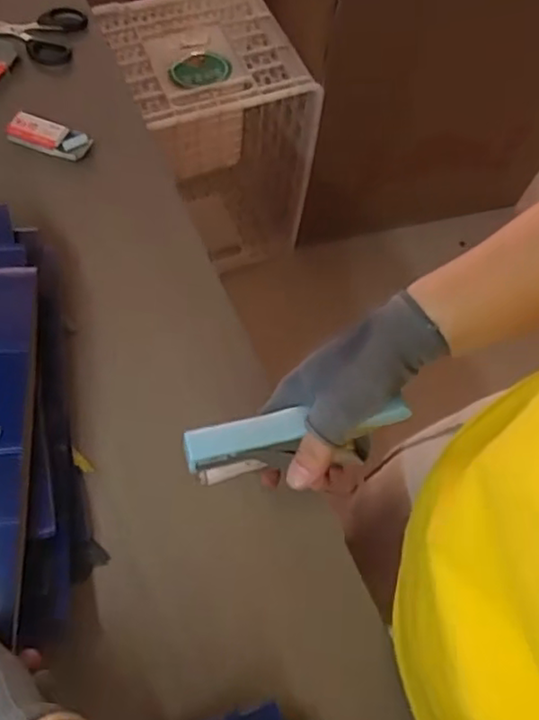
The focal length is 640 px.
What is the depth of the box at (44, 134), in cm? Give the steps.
Opposite edges: (7, 124), (89, 152)
Physical span: about 8.6 cm
Span in the image = sqrt((89 - 7)^2 + (152 - 124)^2) = 87 px
Depth = focal length * physical span / span in the image = 640 * 8.6 / 87 = 63.3 cm
